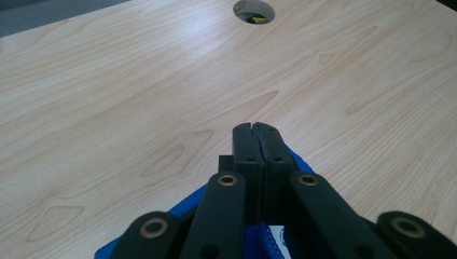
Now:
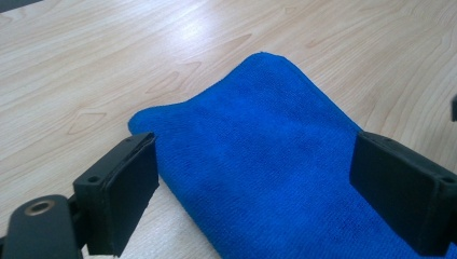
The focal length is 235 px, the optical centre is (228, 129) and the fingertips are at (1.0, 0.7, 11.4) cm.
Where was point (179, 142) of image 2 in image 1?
out of view
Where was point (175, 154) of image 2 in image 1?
out of view
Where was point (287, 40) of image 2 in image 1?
[322, 102]
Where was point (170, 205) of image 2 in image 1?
out of view
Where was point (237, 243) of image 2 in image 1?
out of view
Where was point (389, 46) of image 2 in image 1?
[448, 117]
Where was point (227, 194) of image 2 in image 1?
out of view
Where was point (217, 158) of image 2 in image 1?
out of view
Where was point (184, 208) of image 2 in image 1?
out of view
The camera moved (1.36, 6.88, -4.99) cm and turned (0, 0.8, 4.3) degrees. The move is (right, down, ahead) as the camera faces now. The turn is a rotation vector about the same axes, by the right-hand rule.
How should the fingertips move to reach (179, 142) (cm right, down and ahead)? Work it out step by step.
Match in image 1: out of view, so can't triangulate
Depth ≈ 16.8 cm
Right of the camera = (x - centre x) * depth / focal length = (179 - 228) * 16.8 / 235 = -3.5 cm
Down from the camera = (y - centre y) * depth / focal length = (142 - 129) * 16.8 / 235 = 0.9 cm
From the fingertips = (right, down, depth) - fingertips = (-3.5, 0.9, 16.8) - (1.0, 0.7, 11.4) = (-4.5, 0.2, 5.4) cm
Is that point where the fingertips would close? no
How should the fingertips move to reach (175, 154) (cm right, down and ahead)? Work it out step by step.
Match in image 1: out of view, so can't triangulate
Depth ≈ 16.2 cm
Right of the camera = (x - centre x) * depth / focal length = (175 - 228) * 16.2 / 235 = -3.7 cm
Down from the camera = (y - centre y) * depth / focal length = (154 - 129) * 16.2 / 235 = 1.7 cm
From the fingertips = (right, down, depth) - fingertips = (-3.7, 1.7, 16.2) - (1.0, 0.7, 11.4) = (-4.7, 1.0, 4.8) cm
Is that point where the fingertips would close? no
